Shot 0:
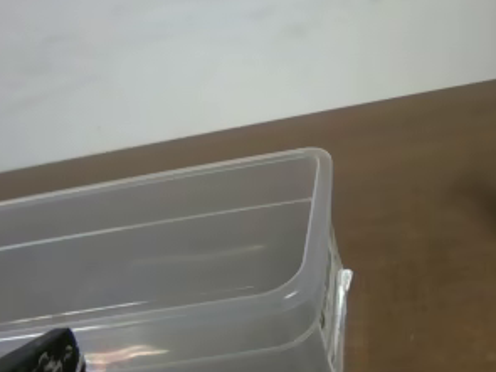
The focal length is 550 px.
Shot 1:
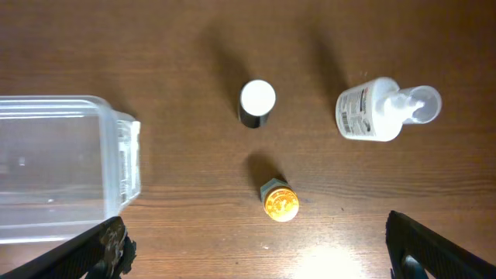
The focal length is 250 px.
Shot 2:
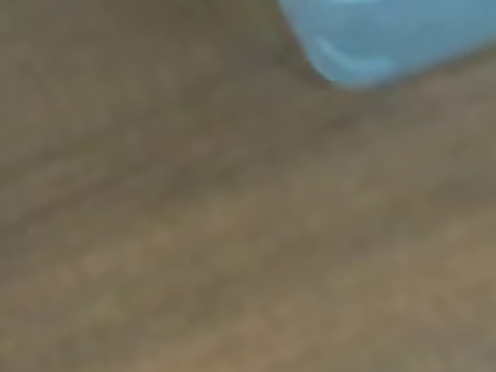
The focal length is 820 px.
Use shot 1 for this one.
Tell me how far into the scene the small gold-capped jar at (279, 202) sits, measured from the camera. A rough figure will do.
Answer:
28 cm.
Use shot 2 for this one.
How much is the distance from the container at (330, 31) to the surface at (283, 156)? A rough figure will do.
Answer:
6 cm.
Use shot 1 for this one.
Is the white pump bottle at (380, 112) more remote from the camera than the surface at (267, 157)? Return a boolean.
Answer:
False
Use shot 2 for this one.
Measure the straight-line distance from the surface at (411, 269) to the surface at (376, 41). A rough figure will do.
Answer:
9 cm.
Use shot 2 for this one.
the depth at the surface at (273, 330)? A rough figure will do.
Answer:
30 cm.
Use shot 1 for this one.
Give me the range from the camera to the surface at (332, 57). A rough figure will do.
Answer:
33 cm.
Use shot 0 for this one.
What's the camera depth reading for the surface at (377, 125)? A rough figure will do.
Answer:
55 cm.
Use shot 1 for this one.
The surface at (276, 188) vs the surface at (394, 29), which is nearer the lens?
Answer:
The surface at (276, 188).
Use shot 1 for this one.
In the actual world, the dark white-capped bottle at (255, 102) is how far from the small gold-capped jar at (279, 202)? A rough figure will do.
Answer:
13 cm.
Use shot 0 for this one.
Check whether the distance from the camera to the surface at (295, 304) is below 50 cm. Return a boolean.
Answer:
True
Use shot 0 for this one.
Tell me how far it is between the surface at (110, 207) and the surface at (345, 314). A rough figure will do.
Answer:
17 cm.
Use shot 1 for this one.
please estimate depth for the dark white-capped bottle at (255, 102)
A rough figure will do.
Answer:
22 cm.
